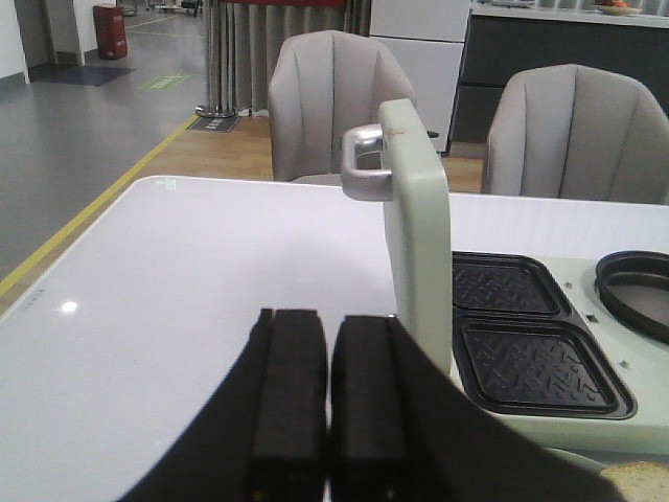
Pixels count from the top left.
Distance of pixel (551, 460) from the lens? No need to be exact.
3 inches
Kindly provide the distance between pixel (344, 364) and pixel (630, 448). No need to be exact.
16 inches
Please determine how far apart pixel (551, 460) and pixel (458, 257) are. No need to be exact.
22 inches
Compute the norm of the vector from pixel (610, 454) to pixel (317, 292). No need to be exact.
13 inches
